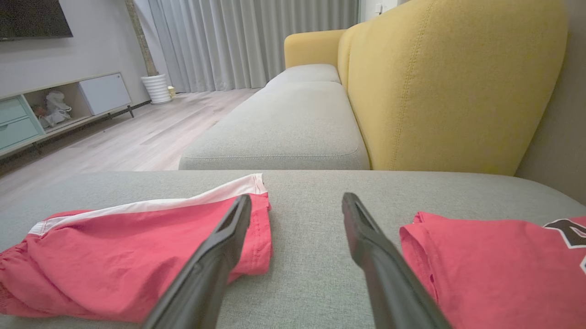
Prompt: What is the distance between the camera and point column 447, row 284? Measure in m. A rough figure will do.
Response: 0.18

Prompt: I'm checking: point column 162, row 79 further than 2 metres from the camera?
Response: yes

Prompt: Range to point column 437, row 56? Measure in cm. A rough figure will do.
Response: 40

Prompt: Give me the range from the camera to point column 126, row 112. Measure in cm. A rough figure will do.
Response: 283

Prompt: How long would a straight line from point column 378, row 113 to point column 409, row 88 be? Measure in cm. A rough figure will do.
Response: 13

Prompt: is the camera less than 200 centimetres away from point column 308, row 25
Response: no

